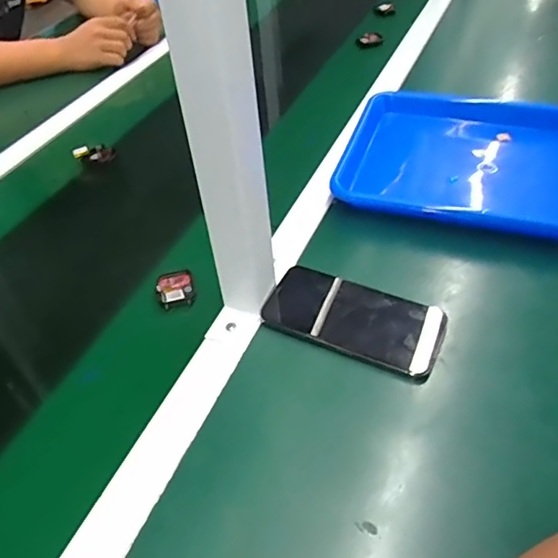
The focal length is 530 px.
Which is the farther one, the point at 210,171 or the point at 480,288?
the point at 480,288

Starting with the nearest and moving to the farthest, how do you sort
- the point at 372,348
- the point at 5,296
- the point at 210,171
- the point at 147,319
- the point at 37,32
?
the point at 210,171 < the point at 372,348 < the point at 147,319 < the point at 5,296 < the point at 37,32

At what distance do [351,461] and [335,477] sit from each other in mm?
18

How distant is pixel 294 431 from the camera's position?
1.389ft

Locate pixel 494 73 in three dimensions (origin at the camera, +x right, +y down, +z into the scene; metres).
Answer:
(0.548, -0.523, 1.353)

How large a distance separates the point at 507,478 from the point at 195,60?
363 mm

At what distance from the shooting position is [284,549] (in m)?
0.37

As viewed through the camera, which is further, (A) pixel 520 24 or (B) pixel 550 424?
(A) pixel 520 24

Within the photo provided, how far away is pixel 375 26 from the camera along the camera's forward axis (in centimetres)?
97.8

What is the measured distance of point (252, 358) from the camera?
47.0cm

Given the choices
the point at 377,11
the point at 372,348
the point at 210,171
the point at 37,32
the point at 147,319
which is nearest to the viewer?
the point at 210,171

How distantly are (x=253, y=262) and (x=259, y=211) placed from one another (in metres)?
0.04

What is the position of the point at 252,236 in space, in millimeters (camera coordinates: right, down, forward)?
(-22, -35, 438)

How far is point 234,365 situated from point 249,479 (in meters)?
0.10

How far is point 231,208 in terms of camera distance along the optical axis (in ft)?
1.38

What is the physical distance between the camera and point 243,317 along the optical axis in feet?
1.62

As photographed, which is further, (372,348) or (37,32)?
(37,32)

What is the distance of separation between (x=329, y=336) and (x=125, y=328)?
19.2 centimetres

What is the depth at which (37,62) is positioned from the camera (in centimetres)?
86.8

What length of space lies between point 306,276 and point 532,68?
40.26 inches

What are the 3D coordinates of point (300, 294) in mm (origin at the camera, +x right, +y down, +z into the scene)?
(21, 15, 508)

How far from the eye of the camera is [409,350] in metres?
0.45

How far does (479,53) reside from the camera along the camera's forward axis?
4.421ft
